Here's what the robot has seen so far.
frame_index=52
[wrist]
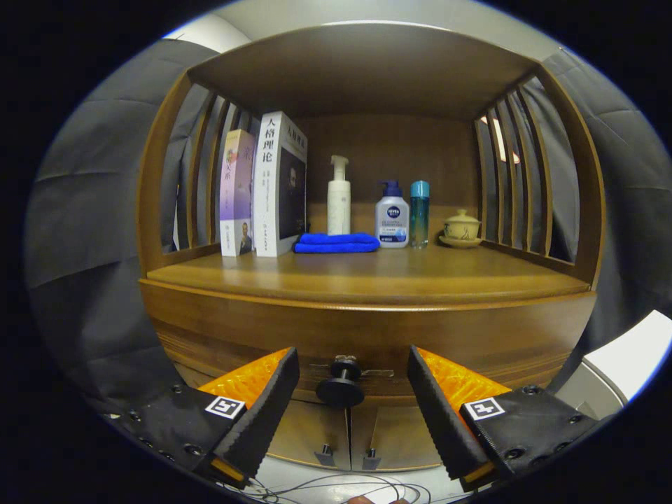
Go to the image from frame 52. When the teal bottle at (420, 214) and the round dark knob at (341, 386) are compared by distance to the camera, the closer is the round dark knob.
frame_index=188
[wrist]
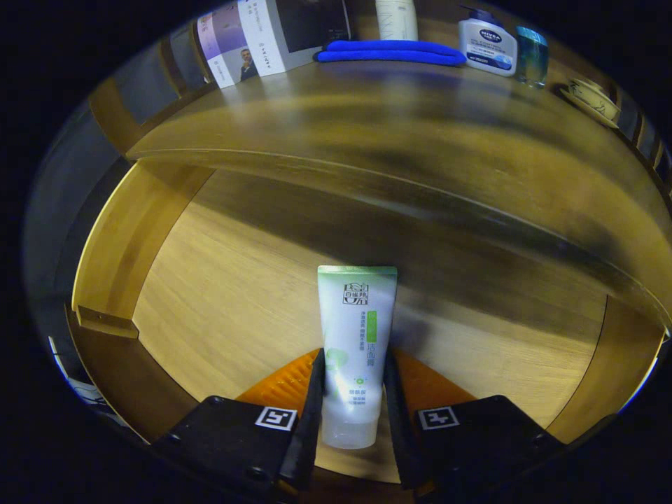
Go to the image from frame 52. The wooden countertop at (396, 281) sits 211 millimetres from the camera.
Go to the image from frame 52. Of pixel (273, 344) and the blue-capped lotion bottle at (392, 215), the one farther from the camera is the blue-capped lotion bottle at (392, 215).
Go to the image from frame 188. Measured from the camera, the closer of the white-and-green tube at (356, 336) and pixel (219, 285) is the white-and-green tube at (356, 336).
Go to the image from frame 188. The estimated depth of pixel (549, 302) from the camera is 127 millimetres.
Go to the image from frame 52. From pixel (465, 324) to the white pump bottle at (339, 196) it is 328 millimetres.
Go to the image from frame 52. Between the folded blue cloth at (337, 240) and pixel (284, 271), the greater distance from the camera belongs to the folded blue cloth at (337, 240).
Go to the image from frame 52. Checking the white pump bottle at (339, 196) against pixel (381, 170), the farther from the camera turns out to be pixel (381, 170).
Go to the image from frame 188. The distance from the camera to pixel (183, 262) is 219 millimetres.
